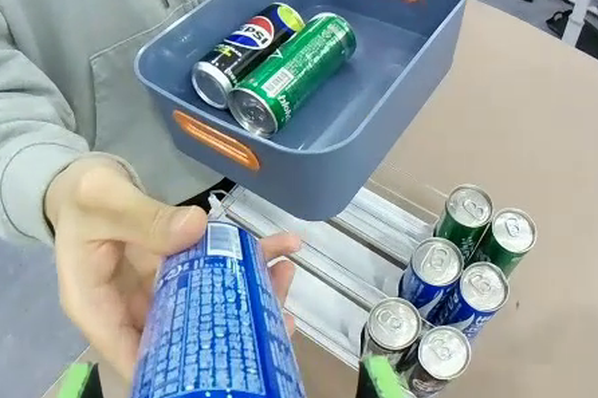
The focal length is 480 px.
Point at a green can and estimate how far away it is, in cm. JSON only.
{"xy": [266, 99], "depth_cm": 37.0}
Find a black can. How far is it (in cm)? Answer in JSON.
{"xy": [258, 39], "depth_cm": 41.3}
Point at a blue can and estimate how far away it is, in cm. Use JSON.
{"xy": [433, 271], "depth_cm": 43.7}
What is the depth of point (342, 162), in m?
0.316
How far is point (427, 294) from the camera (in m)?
0.453
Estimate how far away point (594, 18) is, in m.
1.918
